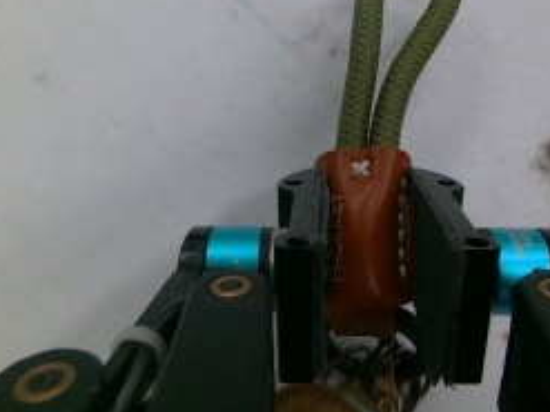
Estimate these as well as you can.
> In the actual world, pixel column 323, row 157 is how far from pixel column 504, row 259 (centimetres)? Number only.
4.2
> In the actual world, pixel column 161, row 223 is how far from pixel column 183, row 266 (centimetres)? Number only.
4.6
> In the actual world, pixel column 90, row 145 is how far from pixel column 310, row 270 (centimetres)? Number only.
8.5
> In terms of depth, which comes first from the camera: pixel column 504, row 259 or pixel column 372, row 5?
pixel column 504, row 259
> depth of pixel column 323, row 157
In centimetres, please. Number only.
10.3
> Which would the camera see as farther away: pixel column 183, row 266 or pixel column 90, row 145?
pixel column 90, row 145
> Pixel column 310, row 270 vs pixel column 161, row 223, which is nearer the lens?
pixel column 310, row 270
